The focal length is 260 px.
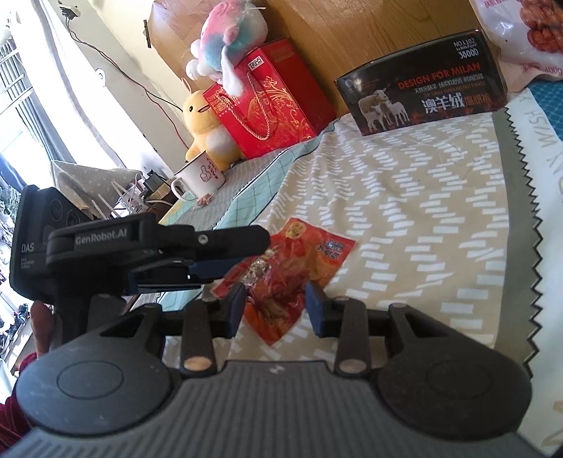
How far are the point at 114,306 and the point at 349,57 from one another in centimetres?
51.7

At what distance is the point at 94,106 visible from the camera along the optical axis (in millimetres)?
766

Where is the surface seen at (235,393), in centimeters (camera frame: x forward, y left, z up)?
(4.6, 0.8, -3.5)

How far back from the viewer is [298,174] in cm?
32.8

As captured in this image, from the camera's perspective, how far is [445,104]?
21.7 centimetres

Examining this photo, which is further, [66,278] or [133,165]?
[133,165]

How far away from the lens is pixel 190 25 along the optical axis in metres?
0.503

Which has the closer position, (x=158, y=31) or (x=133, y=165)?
(x=158, y=31)

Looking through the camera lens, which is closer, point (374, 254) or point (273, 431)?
point (273, 431)

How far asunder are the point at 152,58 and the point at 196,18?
0.276 m

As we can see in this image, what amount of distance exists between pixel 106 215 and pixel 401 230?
878 mm

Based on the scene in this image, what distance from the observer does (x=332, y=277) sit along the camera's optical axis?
0.164m

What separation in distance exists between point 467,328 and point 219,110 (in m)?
0.582

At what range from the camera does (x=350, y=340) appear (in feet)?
0.218

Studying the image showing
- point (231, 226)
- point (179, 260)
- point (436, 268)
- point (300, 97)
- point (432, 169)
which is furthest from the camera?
point (300, 97)

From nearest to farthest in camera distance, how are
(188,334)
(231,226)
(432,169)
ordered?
(188,334) → (432,169) → (231,226)

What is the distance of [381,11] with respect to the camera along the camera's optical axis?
29.9cm

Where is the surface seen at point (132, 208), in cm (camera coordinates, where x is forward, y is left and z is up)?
(83.3, 50.8, 5.6)

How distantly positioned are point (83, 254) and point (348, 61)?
1.667ft

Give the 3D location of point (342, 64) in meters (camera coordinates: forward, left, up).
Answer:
(0.427, -0.132, 0.309)

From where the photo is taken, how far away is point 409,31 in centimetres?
30.4

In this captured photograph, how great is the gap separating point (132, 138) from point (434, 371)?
100.4 centimetres

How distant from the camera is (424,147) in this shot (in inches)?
8.16
